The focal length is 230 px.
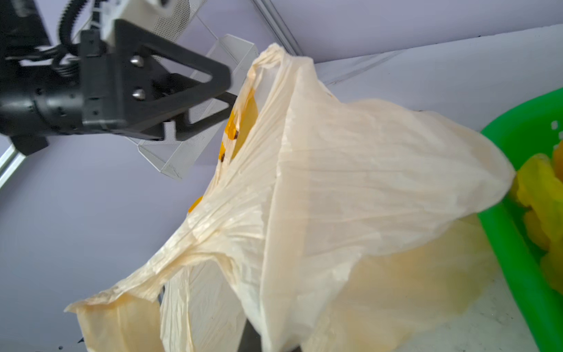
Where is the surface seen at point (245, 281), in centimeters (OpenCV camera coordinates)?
(-1.3, 3.5, 8.2)

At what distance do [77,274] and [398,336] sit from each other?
0.708 meters

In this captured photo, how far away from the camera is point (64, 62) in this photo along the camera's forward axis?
17.0 cm

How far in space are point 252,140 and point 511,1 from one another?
1.521ft

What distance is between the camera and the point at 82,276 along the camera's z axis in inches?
22.14

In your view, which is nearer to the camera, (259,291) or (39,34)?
(259,291)

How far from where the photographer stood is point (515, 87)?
30.9 cm

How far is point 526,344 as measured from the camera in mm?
204

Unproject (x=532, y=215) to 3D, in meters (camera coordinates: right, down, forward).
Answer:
(0.175, 0.025, 0.174)

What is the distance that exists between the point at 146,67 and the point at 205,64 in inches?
1.60

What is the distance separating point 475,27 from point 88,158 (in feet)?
2.582

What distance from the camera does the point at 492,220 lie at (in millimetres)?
178

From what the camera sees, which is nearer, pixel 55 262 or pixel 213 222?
pixel 213 222

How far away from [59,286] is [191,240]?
2.320 ft

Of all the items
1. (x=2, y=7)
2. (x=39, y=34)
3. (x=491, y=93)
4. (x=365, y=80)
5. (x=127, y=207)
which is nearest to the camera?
(x=2, y=7)

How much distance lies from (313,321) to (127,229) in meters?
0.669

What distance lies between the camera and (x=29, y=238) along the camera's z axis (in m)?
0.478

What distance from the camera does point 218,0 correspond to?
565 mm

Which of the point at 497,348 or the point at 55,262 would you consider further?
the point at 55,262

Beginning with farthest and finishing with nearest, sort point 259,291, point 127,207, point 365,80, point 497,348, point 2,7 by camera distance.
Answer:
point 127,207
point 365,80
point 497,348
point 2,7
point 259,291

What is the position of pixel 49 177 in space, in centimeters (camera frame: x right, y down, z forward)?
(-50.6, 0.4, 47.0)

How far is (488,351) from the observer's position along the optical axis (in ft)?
0.702

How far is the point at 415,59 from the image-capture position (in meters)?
0.439
